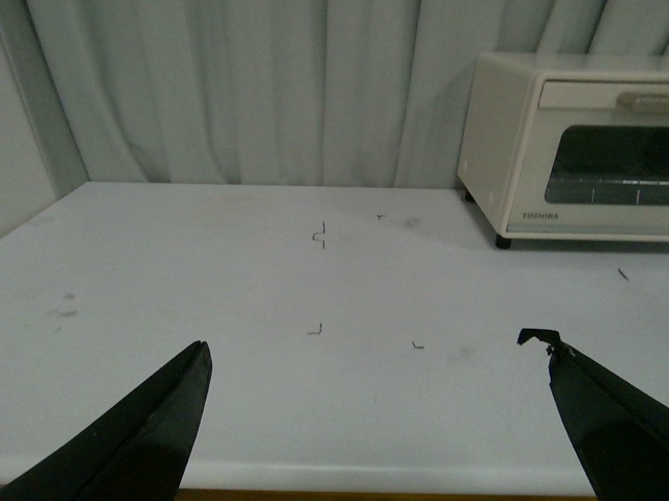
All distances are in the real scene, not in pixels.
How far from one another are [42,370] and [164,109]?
418 millimetres

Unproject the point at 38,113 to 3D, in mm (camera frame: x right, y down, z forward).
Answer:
(-424, -206, 592)

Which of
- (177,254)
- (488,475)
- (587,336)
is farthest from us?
(177,254)

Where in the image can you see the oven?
(570, 146)

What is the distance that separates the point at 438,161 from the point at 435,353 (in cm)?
37.7

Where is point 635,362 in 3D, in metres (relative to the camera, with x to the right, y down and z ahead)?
(0.274, 0.097, 0.376)

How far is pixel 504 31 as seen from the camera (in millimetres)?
561

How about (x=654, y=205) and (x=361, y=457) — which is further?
(x=654, y=205)

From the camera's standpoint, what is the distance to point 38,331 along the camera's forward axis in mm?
398

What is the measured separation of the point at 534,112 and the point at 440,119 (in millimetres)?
206

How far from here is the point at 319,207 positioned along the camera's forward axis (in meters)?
0.64

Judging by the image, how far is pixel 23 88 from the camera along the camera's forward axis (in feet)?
1.85

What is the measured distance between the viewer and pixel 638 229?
19.51 inches

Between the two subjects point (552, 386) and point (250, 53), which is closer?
point (552, 386)

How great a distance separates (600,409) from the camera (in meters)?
0.08

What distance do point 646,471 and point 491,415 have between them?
27.4 centimetres

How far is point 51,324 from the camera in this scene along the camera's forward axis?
0.41m

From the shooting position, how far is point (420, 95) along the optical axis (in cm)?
60.6
